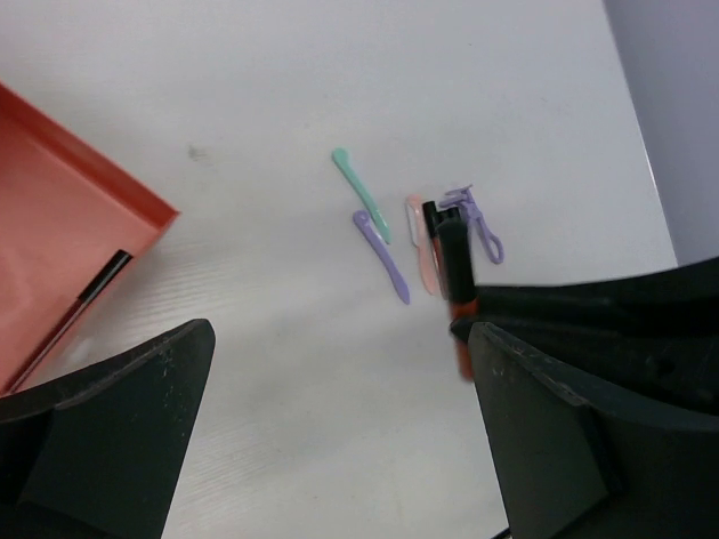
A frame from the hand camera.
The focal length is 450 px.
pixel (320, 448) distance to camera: 39.0 cm
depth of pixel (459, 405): 45.4 cm
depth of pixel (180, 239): 36.6 cm
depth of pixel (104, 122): 35.4 cm
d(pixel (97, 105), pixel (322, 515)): 38.9 cm
